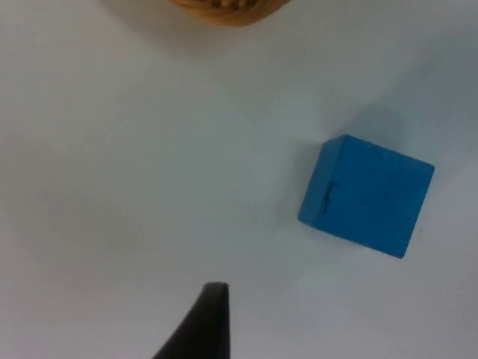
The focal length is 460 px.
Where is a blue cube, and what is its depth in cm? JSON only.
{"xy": [367, 190], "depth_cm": 22.9}
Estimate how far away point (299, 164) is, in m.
0.278
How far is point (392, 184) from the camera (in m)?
0.229
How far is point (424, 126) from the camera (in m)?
0.279
